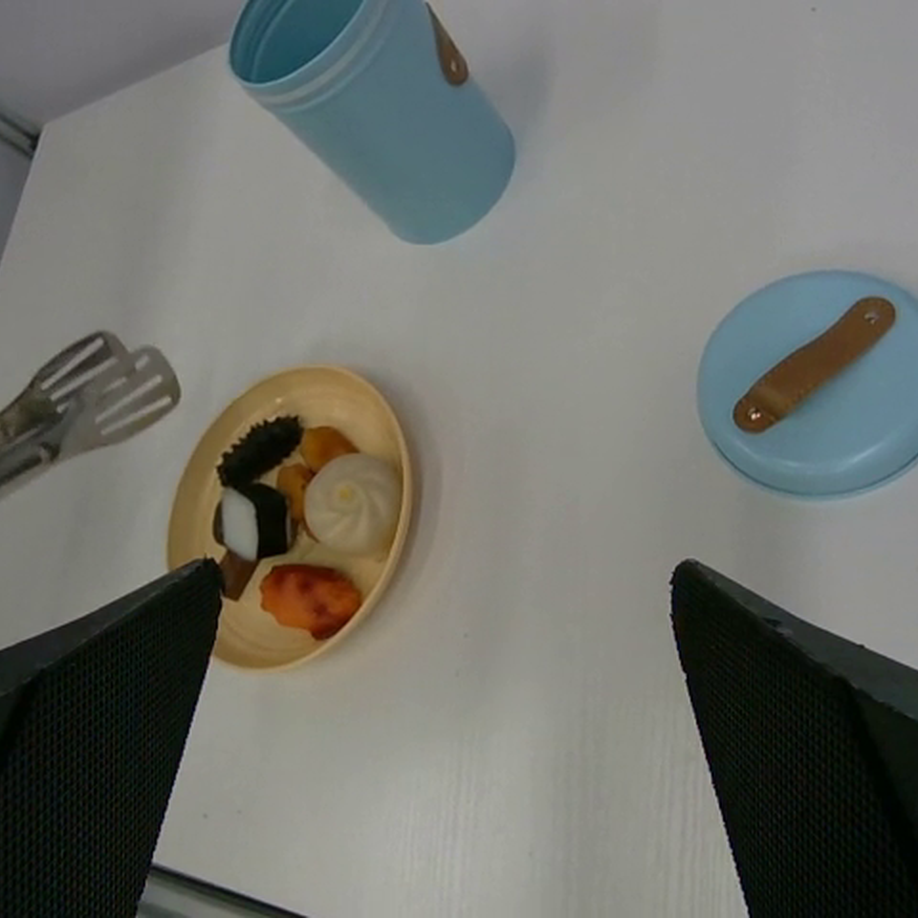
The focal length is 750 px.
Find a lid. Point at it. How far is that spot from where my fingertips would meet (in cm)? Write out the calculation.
Where the fingertips would meet: at (440, 567), depth ≈ 14.9 cm
Lid: at (823, 383), depth ≈ 32.4 cm
Forward = object depth - fingertip depth = 32.4 - 14.9 = 17.5 cm
Right of the fingertips ≈ 16.2 cm
Down from the fingertips ≈ -5.6 cm
Straight-line distance = √(forward² + right² + down²) = √(17.5² + 16.2² + (-5.6)²) = 24.5 cm
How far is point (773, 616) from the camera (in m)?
0.111
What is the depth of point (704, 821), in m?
0.326
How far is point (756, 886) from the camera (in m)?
0.108
